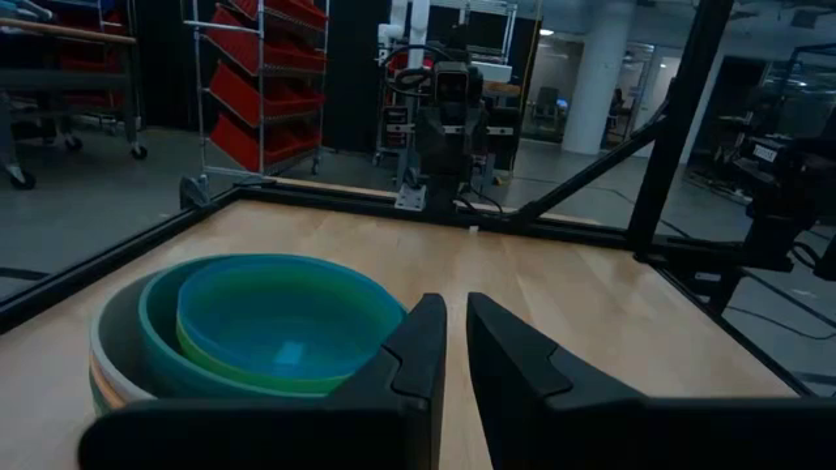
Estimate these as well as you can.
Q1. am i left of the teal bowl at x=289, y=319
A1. No

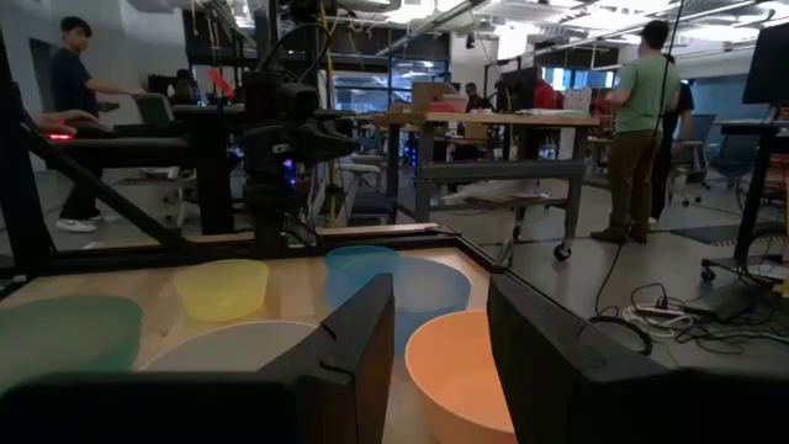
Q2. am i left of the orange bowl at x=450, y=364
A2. Yes

